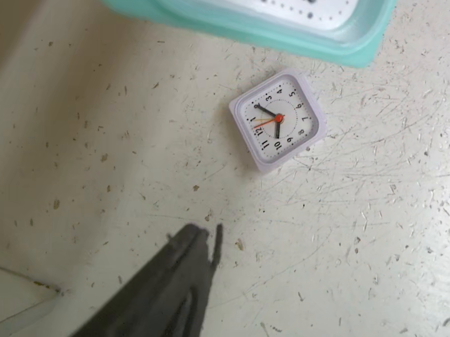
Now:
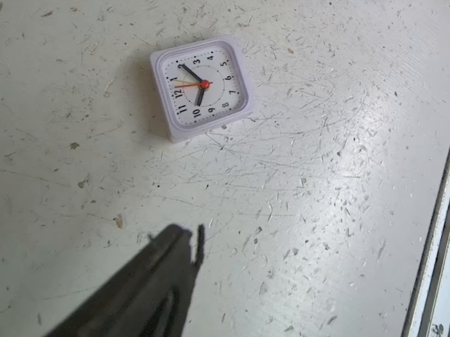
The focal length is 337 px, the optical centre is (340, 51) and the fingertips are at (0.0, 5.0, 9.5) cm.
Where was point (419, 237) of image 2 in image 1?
out of view
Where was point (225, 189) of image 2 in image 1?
[320, 206]
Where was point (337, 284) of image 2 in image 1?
[448, 287]
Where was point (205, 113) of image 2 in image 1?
[285, 143]
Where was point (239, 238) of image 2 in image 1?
[340, 249]
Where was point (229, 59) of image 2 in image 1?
[296, 88]
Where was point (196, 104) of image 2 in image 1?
[276, 137]
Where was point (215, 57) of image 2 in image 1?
[283, 90]
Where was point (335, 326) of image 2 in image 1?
out of view
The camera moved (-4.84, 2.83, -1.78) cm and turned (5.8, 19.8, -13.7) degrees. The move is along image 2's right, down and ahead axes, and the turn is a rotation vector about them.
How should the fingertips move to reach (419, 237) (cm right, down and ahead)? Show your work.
Same point in image 1: out of view, so can't triangulate
Estimated depth ≈ 30.3 cm
Right of the camera ≈ 7.1 cm
Down from the camera ≈ 15.7 cm
Offset = (right, down, depth) − fingertips = (7.1, 15.7, 30.3) − (0.0, 5.0, 9.5) = (7.1, 10.7, 20.8) cm
Between the fingers? no
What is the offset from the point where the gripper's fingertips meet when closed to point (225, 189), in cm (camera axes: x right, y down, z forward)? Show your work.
Same point in image 1: (320, 206)
Lens distortion: small
Without the rotation = (320, 206) rotated by (-5.8, -19.8, 13.7) degrees = (143, 243)
Parallax in x = 143 − 225 = -82 px
Pixels from centre = 143 − 340 = -197 px
Depth = (focal length × move right − pixels from centre × move ahead) ÷ parallax = (337 × (-4.84) − (-197) × (-1.78)) ÷ (-82) = (-1631.08 − 350.66) ÷ (-82) = -1981.74 ÷ (-82) = 24.2 cm
Right of the camera ≈ -8.2 cm
Down from the camera ≈ 9.3 cm
Offset = (right, down, depth) − fingertips = (-8.2, 9.3, 24.2) − (0.0, 5.0, 9.5) = (-8.2, 4.3, 14.7) cm
Between the fingers? no
